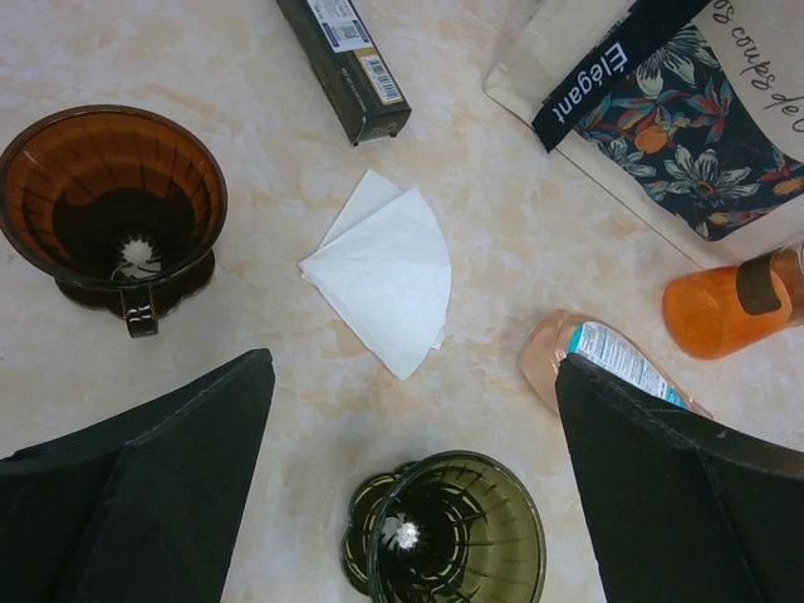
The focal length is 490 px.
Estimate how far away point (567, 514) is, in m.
0.380
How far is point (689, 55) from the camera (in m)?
0.387
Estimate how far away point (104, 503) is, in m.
0.071
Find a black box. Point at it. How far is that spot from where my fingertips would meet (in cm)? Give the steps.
Where the fingertips would meet: at (411, 365), depth ≈ 14.9 cm
Black box: at (361, 88), depth ≈ 38.1 cm
Forward = object depth − fingertip depth = 38.1 − 14.9 = 23.2 cm
Right of the fingertips ≈ -3.8 cm
Down from the fingertips ≈ -18.6 cm
Total distance = √(forward² + right² + down²) = √(23.2² + (-3.8)² + (-18.6)²) = 30.0 cm
